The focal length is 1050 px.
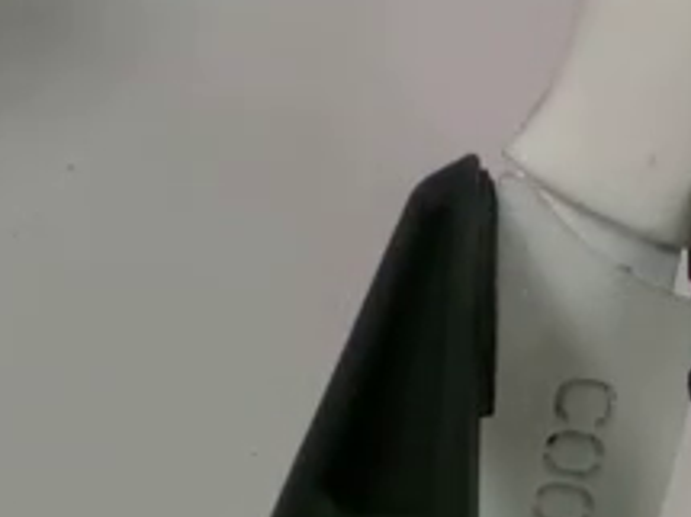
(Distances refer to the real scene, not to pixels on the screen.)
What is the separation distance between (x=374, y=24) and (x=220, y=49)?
0.159 feet

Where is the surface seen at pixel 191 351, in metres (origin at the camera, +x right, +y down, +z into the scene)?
(-0.041, 0.025, 0.300)

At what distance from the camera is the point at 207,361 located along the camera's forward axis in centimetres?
29.7

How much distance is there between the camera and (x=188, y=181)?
12.60 inches

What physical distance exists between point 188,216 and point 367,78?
67 millimetres

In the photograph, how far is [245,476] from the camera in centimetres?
28.3

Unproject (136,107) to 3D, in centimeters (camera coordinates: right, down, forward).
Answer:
(-6.2, -4.6, 33.4)

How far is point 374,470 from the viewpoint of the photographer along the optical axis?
0.280ft

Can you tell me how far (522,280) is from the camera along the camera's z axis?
0.386ft

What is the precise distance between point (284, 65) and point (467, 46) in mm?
56

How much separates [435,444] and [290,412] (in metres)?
0.205

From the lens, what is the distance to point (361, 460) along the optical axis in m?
0.086

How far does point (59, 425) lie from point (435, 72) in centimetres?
14.4

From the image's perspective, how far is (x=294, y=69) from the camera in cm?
32.7

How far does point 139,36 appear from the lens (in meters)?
0.343

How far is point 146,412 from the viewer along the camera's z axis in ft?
0.970

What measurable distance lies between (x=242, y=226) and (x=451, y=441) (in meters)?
0.232

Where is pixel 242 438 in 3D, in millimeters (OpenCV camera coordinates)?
(-26, 47, 288)
